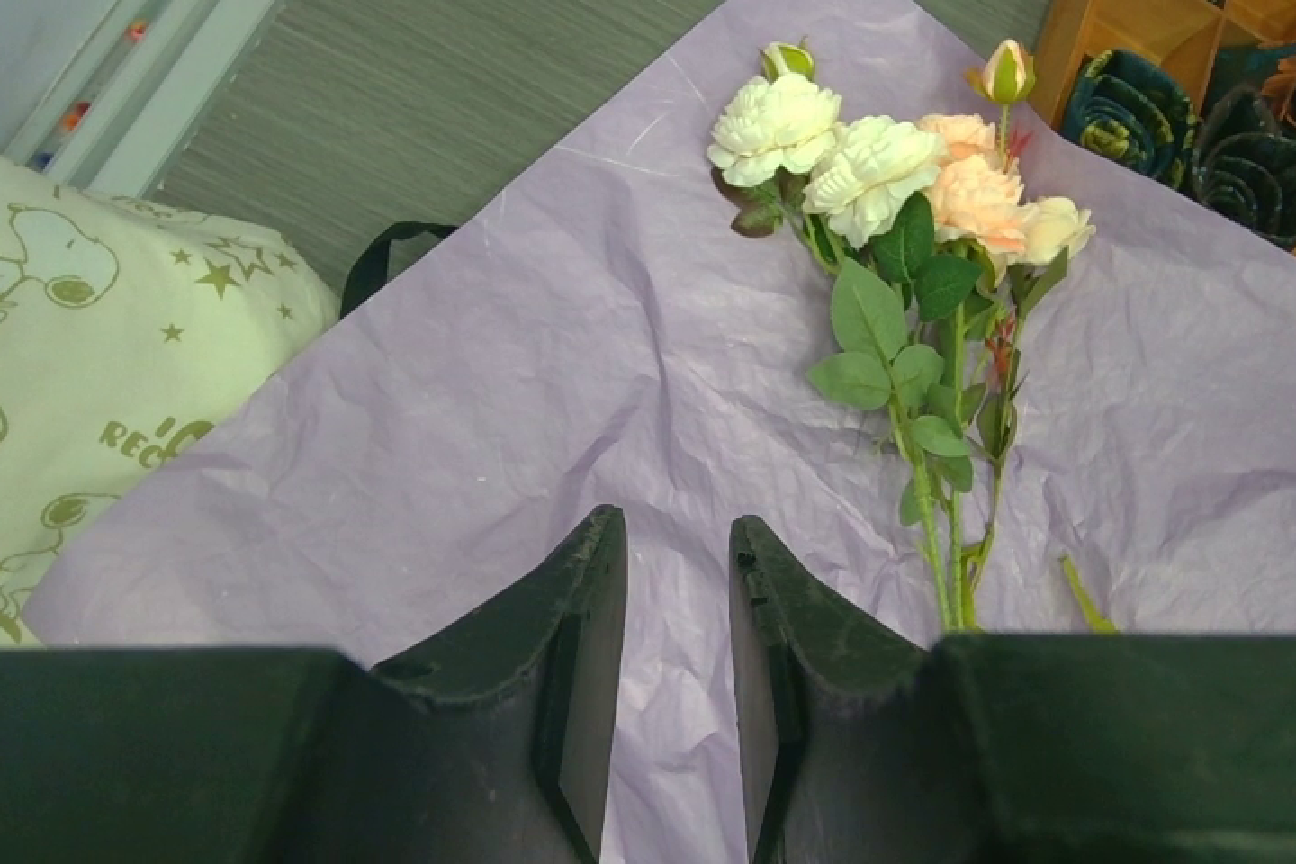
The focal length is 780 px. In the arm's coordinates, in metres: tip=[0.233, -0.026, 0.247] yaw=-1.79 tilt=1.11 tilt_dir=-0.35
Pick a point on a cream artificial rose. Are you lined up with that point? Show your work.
Cream artificial rose: pixel (773, 130)
Going straight down, the gripper lands at: (551, 578)
Gap right in the image ≈ 0.097 m
Gap up in the image ≈ 0.222 m
Image right, in the arm's axes = (cos(yaw), sin(yaw)) = (cos(-1.79), sin(-1.79)) = (-0.217, -0.976)
Image up, in the arm's axes = (-sin(yaw), cos(yaw)) = (0.976, -0.217)
Move = gap right × image right + gap up × image up = 0.097 × (-0.217, -0.976) + 0.222 × (0.976, -0.217) = (0.196, -0.143) m
Goal = tip + move = (0.233, -0.026) + (0.196, -0.143) = (0.429, -0.169) m
Distance to move = √(0.196² + (-0.143)²) = 0.243 m
Lined up (within 0.02 m)? 0.243 ≥ 0.02, so no
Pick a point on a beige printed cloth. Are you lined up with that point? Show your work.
Beige printed cloth: pixel (121, 310)
Going straight down, the gripper lands at: (551, 578)
Gap right in the image ≈ -0.157 m
Gap up in the image ≈ 0.083 m
Image right, in the arm's axes = (cos(yaw), sin(yaw)) = (cos(-1.79), sin(-1.79)) = (-0.217, -0.976)
Image up, in the arm's axes = (-sin(yaw), cos(yaw)) = (0.976, -0.217)
Move = gap right × image right + gap up × image up = -0.157 × (-0.217, -0.976) + 0.083 × (0.976, -0.217) = (0.115, 0.135) m
Goal = tip + move = (0.233, -0.026) + (0.115, 0.135) = (0.348, 0.109) m
Distance to move = √(0.115² + 0.135²) = 0.177 m
Lined up (within 0.02 m)? 0.177 ≥ 0.02, so no
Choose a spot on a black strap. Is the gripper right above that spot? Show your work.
Black strap: pixel (369, 270)
Going straight down, the gripper lands at: (551, 578)
Gap right in the image ≈ -0.089 m
Gap up in the image ≈ 0.131 m
Image right, in the arm's axes = (cos(yaw), sin(yaw)) = (cos(-1.79), sin(-1.79)) = (-0.217, -0.976)
Image up, in the arm's axes = (-sin(yaw), cos(yaw)) = (0.976, -0.217)
Move = gap right × image right + gap up × image up = -0.089 × (-0.217, -0.976) + 0.131 × (0.976, -0.217) = (0.147, 0.058) m
Goal = tip + move = (0.233, -0.026) + (0.147, 0.058) = (0.380, 0.032) m
Distance to move = √(0.147² + 0.058²) = 0.158 m
Lined up (within 0.02 m)? 0.158 ≥ 0.02, so no
